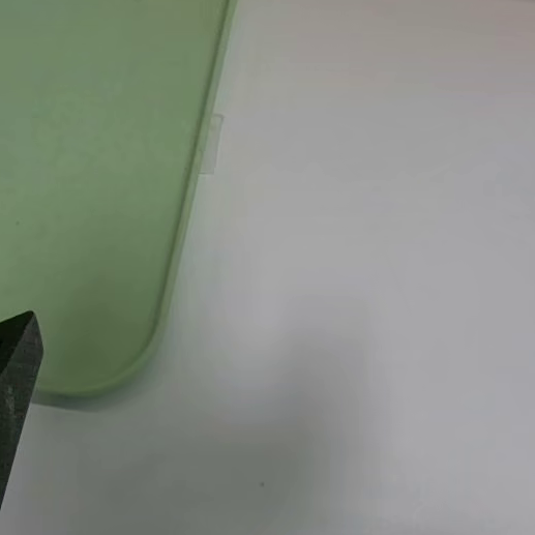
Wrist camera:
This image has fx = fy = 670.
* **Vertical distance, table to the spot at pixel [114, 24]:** 0.0 inches
